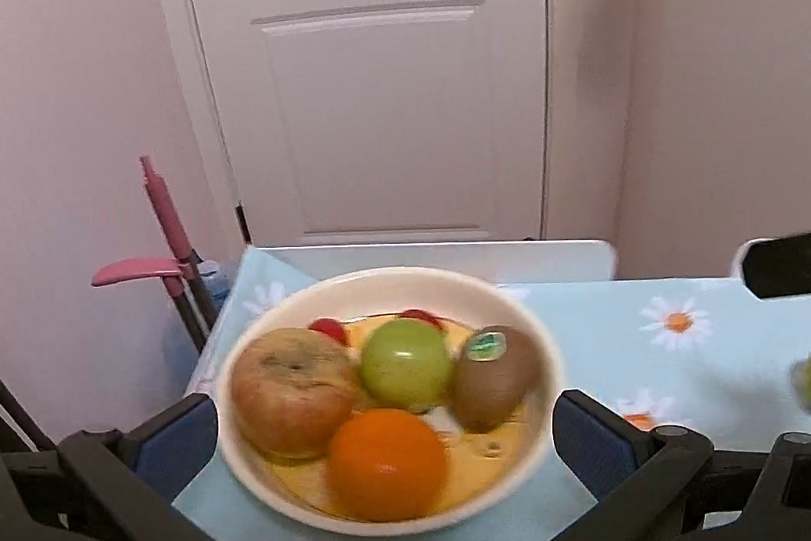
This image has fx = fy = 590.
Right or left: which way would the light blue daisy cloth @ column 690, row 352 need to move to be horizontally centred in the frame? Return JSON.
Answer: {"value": "left"}
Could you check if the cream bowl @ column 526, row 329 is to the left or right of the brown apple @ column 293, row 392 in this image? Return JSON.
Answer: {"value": "right"}
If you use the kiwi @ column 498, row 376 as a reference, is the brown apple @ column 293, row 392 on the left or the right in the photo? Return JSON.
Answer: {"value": "left"}
